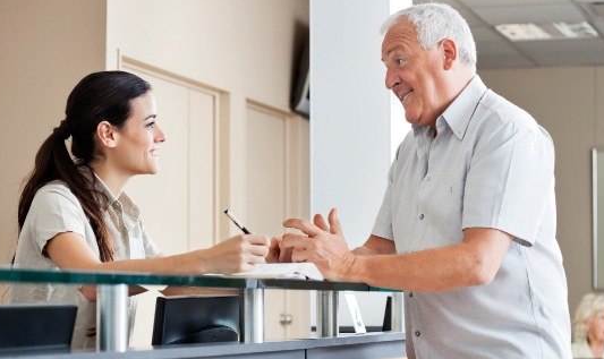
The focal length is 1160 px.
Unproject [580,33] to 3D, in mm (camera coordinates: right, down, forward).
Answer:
(2353, -1234, 9760)

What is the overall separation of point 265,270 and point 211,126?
4637mm

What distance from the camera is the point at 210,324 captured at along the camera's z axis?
2426mm

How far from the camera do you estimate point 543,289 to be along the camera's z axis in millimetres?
2400

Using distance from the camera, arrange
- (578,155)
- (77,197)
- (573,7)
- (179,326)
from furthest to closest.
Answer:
(578,155) → (573,7) → (77,197) → (179,326)

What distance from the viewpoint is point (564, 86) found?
1109 centimetres

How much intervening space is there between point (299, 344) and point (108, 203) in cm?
74

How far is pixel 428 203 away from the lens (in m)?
2.46

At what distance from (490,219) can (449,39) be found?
47cm

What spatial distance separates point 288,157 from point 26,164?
3.00m

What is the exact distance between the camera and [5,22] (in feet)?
19.4

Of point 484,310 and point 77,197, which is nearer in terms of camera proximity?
point 484,310

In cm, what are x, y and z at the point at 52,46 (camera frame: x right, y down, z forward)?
(-124, -66, 577)

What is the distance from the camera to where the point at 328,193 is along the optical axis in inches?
201

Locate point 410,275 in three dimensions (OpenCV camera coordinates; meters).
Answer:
(0.21, 0.19, 2.27)

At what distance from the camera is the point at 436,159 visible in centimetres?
254

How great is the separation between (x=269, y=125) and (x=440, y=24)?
5.49 m

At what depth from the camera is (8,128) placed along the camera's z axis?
578 centimetres

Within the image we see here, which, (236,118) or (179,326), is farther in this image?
(236,118)

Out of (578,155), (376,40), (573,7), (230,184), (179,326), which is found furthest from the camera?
(578,155)

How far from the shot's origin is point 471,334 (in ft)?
7.83

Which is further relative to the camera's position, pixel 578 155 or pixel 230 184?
pixel 578 155

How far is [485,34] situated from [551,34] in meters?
0.55
